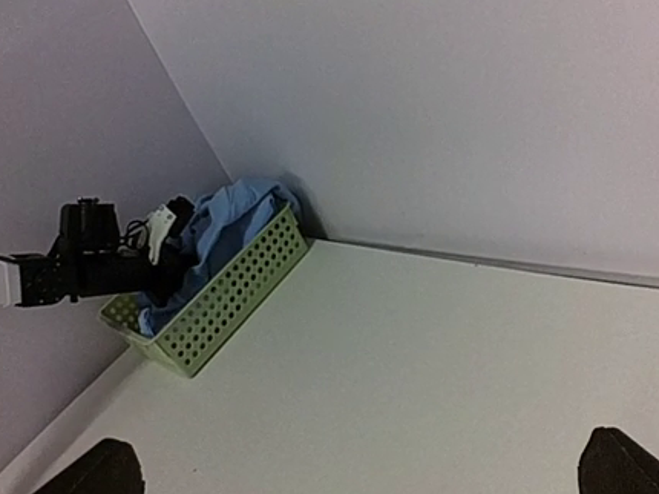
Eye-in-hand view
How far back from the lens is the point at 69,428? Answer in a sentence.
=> Seen from the camera, the point at 69,428 lies at a depth of 69.6 cm.
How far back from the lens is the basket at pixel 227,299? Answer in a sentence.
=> Seen from the camera, the basket at pixel 227,299 lies at a depth of 70.0 cm.
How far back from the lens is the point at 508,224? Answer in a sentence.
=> Seen from the camera, the point at 508,224 lies at a depth of 55.9 cm.
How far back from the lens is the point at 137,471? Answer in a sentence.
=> Seen from the camera, the point at 137,471 lies at a depth of 9.9 cm.
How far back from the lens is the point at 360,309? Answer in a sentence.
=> Seen from the camera, the point at 360,309 lies at a depth of 62.5 cm.
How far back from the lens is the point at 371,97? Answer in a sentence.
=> Seen from the camera, the point at 371,97 lies at a depth of 56.8 cm.
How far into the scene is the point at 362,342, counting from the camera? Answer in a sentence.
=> In this image, the depth of the point at 362,342 is roughly 57.8 cm.
